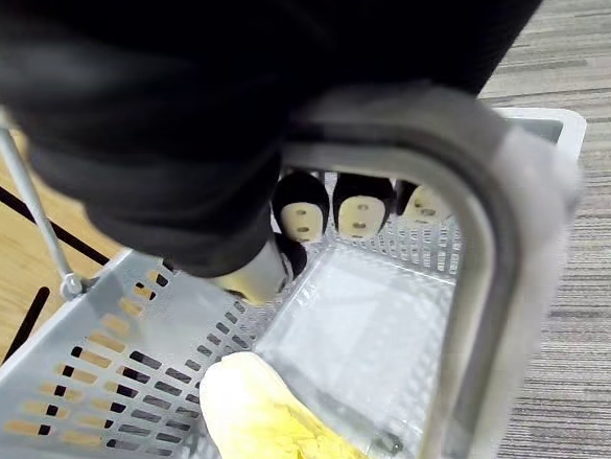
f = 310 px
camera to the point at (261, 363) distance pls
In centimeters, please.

29.2 cm

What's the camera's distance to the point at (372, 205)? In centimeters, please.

9.5 cm

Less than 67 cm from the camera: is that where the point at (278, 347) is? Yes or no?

Yes

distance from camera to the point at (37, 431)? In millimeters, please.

190 mm

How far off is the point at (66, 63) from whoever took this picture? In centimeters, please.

4.2 cm

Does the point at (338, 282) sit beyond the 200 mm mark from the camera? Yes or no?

Yes

